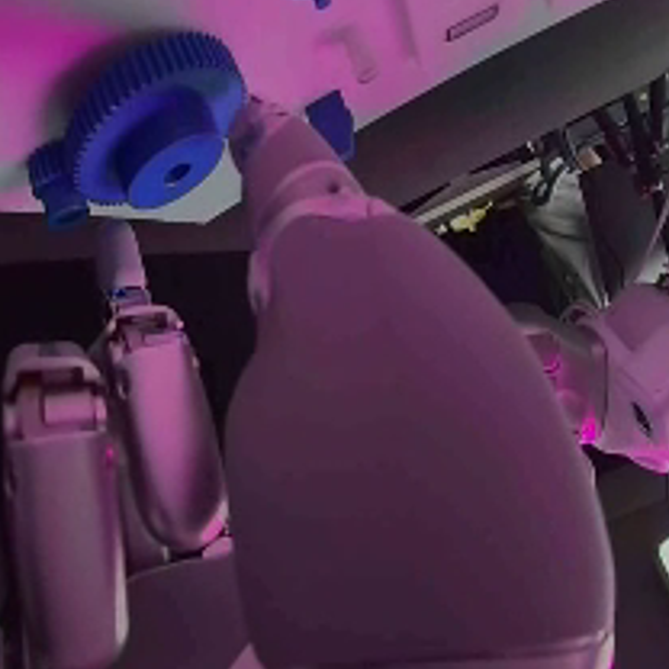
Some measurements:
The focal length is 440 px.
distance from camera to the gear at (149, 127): 110 mm
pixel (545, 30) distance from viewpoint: 218 mm
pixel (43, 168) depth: 118 mm
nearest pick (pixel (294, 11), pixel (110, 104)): Pixel (110, 104)
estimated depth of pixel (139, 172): 113 mm
